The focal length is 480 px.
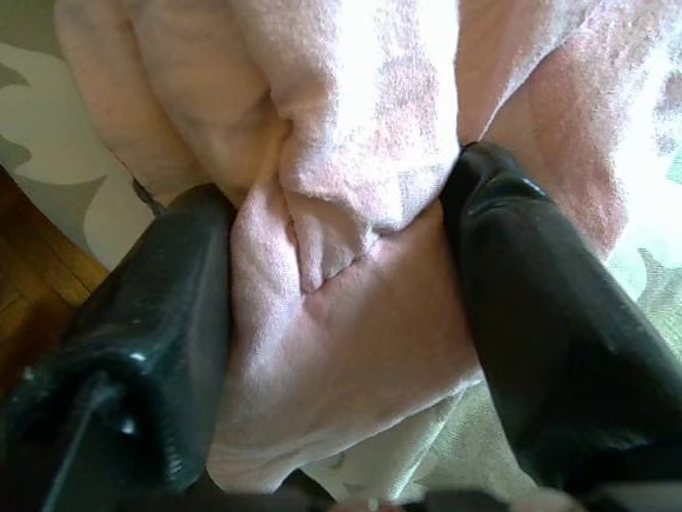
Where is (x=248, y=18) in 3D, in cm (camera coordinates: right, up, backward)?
(-1.3, 3.3, -6.4)

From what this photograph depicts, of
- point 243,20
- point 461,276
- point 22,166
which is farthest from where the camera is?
point 22,166

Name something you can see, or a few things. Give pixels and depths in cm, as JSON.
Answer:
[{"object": "pink blanket", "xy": [347, 145], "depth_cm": 7.3}]

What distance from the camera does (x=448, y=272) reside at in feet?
0.289

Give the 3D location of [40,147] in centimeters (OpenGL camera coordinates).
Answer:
(-6.9, 2.5, -10.6)

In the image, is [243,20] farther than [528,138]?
No

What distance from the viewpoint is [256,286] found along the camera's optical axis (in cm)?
7.8

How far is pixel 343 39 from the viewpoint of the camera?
0.219 ft

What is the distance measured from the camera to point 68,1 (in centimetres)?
8.3

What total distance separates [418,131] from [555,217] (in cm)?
2.6

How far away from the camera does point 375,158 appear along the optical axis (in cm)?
7.6

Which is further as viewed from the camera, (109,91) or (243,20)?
(109,91)

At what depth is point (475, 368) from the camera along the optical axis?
0.090 metres

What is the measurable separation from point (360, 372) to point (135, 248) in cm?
4.6

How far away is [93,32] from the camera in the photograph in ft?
0.274

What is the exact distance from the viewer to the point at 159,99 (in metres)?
0.083

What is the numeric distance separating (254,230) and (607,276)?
5.2 centimetres

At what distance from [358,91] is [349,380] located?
0.052 metres
